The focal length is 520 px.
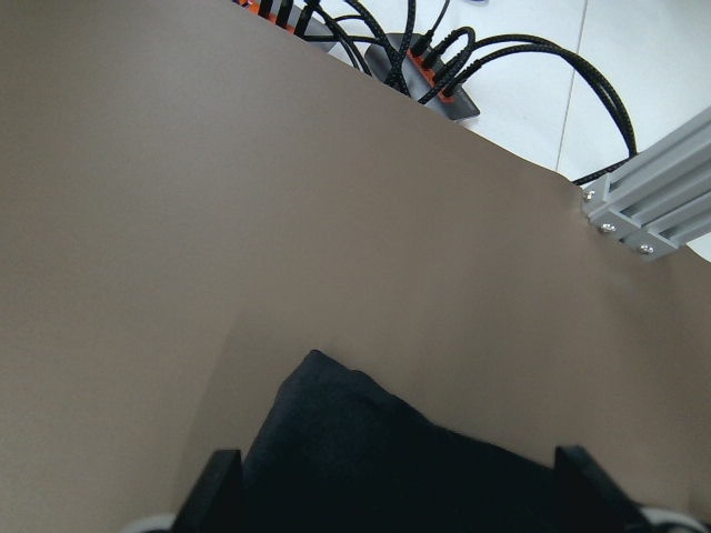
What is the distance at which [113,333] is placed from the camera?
0.233 meters

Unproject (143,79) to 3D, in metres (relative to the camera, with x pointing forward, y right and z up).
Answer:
(0.294, -0.121, 0.108)

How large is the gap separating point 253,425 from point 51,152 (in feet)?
0.557

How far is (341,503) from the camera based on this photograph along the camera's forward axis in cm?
23.3

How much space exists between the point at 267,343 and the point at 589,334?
0.681 ft

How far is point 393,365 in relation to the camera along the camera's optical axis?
10.75 inches

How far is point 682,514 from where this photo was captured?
293 millimetres

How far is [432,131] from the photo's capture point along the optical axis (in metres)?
0.358

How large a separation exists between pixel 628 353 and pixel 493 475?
0.137m

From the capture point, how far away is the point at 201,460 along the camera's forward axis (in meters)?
0.222

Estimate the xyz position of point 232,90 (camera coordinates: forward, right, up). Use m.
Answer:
(0.313, -0.075, 0.108)

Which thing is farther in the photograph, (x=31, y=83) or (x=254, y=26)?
(x=254, y=26)

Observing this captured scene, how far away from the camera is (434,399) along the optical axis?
272 millimetres

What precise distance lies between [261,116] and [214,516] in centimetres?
24.4

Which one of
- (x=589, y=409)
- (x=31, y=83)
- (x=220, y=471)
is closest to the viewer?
(x=220, y=471)

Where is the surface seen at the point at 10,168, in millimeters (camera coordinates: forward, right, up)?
(249, -167, 49)

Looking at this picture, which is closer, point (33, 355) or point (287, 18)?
point (33, 355)

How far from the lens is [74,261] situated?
0.791 ft

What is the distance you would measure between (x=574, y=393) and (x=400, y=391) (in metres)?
0.114

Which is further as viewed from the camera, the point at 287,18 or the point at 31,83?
the point at 287,18

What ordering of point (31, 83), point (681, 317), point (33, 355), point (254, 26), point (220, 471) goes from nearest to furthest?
point (220, 471) → point (33, 355) → point (31, 83) → point (254, 26) → point (681, 317)

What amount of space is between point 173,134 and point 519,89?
380mm

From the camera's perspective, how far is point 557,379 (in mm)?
306
